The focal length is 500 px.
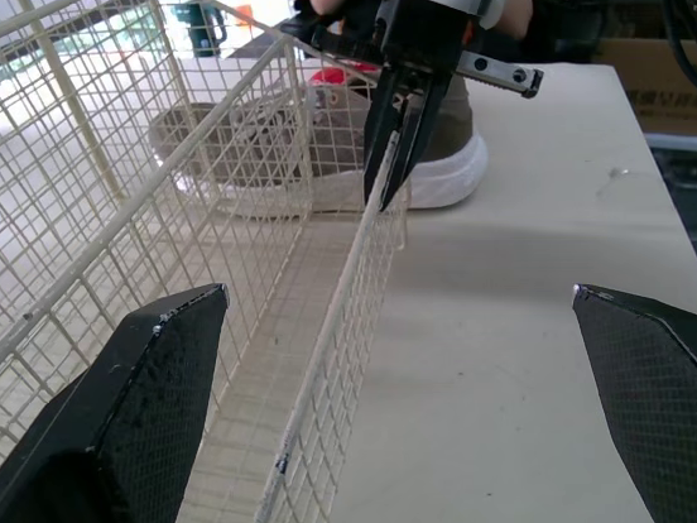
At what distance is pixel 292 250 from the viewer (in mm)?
357

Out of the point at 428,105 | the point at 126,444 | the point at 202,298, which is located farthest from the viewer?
the point at 428,105

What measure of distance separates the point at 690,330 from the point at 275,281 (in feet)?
0.92

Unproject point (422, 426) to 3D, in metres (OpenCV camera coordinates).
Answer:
(0.037, 0.082, 0.248)

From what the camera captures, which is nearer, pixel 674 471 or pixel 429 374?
pixel 674 471

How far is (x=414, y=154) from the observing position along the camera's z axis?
24.1cm

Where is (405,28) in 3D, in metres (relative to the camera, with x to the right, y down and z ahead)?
(0.025, -0.101, 0.214)

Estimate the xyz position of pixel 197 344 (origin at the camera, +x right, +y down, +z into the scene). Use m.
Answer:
(-0.025, 0.014, 0.084)

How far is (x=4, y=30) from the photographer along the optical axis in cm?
24.2

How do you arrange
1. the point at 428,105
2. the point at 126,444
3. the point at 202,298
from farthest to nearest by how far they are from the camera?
the point at 428,105, the point at 202,298, the point at 126,444

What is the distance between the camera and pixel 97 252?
0.16 meters

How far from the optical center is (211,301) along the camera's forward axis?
92 millimetres

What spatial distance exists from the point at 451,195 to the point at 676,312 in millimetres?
311

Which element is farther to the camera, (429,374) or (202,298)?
(429,374)

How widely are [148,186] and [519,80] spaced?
17.8 cm

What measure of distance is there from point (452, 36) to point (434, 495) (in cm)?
20.4

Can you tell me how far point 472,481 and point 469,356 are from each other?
2.81 inches

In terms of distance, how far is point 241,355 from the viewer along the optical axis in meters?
0.29

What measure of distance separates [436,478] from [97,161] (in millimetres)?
312

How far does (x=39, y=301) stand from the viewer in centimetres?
14.2

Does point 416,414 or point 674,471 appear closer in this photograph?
point 674,471

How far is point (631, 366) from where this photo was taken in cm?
7.8

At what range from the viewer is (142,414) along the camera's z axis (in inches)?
2.52
